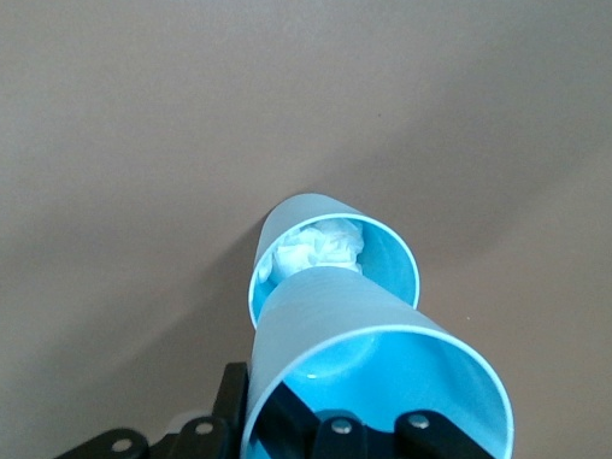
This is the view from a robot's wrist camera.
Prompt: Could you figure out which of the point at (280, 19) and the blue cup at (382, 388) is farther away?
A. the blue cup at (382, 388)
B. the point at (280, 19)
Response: B

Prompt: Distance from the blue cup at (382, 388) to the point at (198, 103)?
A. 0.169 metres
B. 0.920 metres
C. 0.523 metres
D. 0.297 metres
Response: A

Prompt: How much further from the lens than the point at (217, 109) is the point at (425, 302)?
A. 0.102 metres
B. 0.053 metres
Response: B

